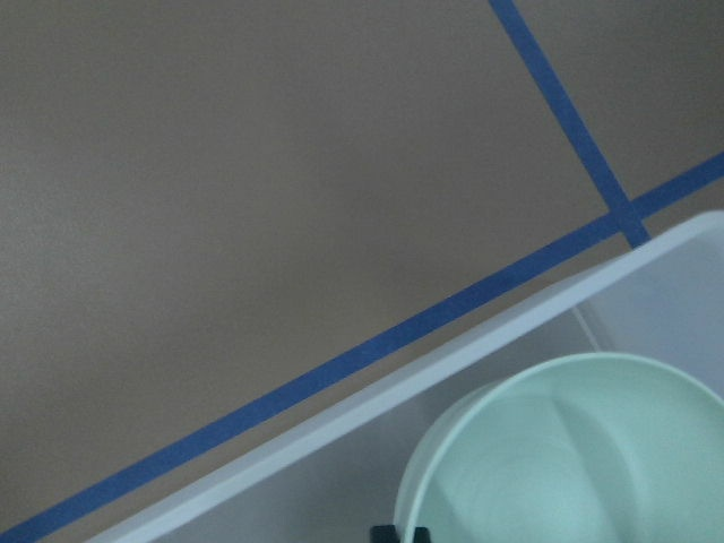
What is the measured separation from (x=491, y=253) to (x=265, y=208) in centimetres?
10.2

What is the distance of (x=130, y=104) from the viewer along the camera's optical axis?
239mm

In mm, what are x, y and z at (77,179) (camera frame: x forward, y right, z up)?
(235, -128, 43)

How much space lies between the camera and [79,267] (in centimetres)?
23.1

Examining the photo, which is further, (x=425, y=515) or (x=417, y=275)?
(x=417, y=275)

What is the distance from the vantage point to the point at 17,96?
0.239 meters

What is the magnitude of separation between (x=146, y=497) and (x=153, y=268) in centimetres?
9.7

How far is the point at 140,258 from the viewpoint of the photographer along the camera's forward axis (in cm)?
23.2

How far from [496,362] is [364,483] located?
76 millimetres

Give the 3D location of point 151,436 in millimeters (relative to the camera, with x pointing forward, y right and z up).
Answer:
(224, -90, -69)

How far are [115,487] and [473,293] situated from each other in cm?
17.3

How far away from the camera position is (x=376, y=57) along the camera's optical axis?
0.241 meters

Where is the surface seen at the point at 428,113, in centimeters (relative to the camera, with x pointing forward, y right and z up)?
(23.8, 3.0, 7.3)

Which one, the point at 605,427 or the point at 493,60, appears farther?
the point at 493,60

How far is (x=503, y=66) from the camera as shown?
0.240m

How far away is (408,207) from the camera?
23.4cm

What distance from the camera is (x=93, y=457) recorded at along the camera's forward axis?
223mm

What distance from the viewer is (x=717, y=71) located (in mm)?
240

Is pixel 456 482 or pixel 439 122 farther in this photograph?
pixel 439 122

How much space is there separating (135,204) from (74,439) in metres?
0.104

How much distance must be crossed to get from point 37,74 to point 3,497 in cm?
18.7
